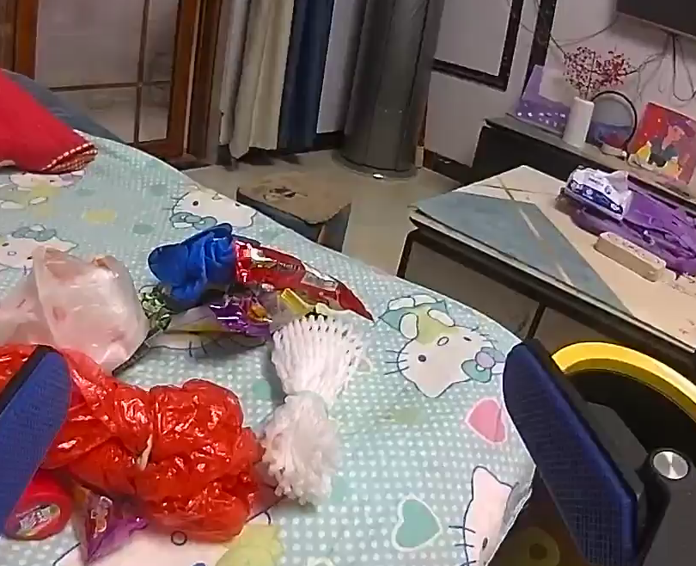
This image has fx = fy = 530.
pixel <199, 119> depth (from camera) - 2.21 metres
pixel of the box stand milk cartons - can't see any box stand milk cartons
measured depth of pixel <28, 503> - 0.18 metres
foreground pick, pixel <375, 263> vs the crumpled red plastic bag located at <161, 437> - the crumpled red plastic bag located at <161, 437>
